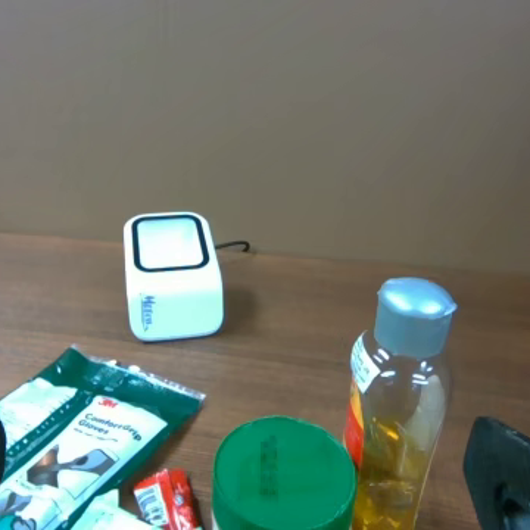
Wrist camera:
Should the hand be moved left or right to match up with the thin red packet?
left
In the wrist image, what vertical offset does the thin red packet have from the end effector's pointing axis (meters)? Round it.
0.18 down
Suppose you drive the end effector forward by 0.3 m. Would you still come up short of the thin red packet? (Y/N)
N
